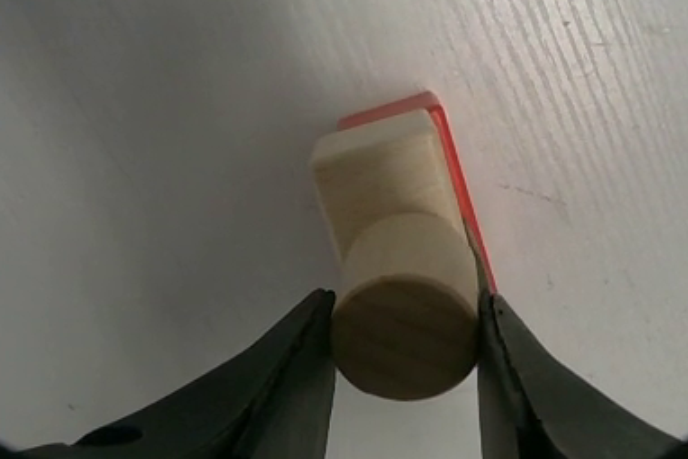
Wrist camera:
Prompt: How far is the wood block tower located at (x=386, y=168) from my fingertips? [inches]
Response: 1.2 inches

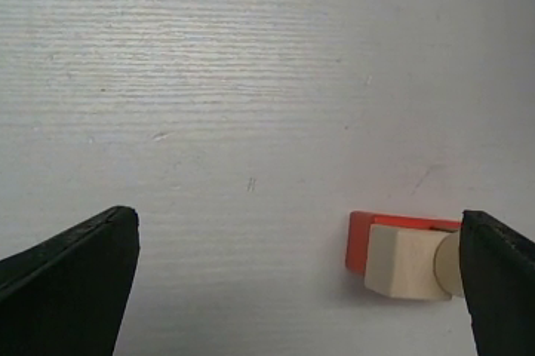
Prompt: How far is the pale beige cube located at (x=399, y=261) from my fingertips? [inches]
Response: 4.3 inches

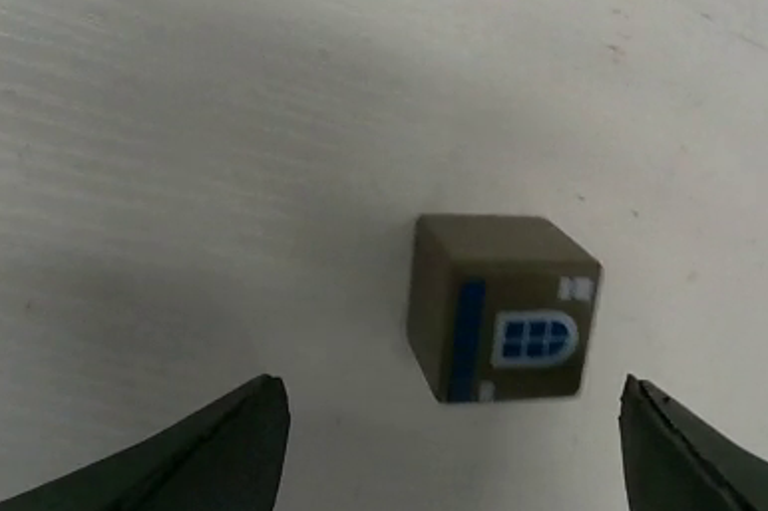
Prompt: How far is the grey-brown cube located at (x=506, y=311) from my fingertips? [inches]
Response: 0.9 inches

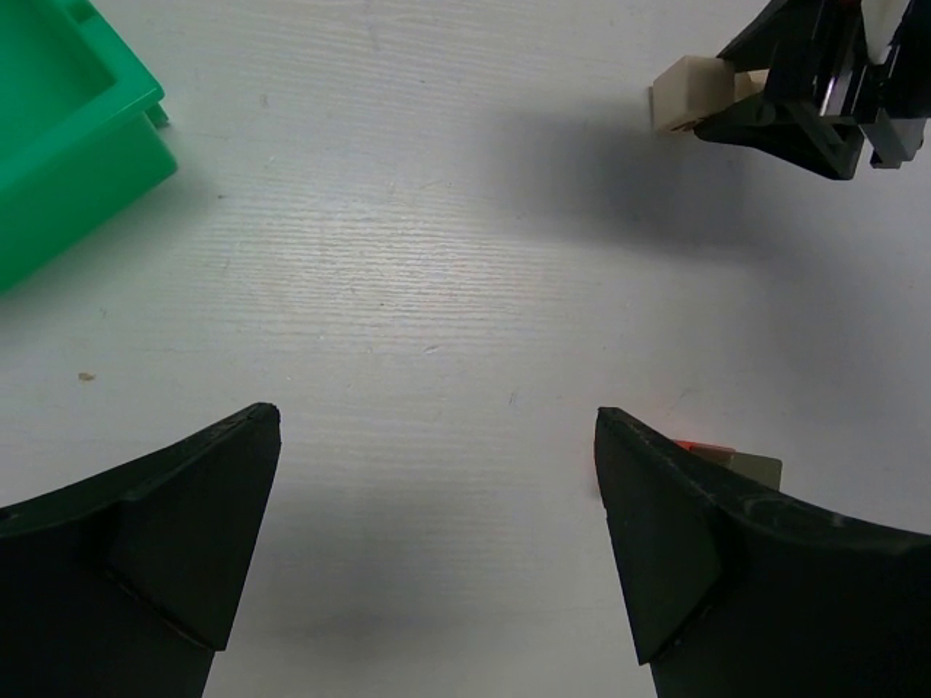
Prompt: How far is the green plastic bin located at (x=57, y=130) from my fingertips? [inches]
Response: 6.2 inches

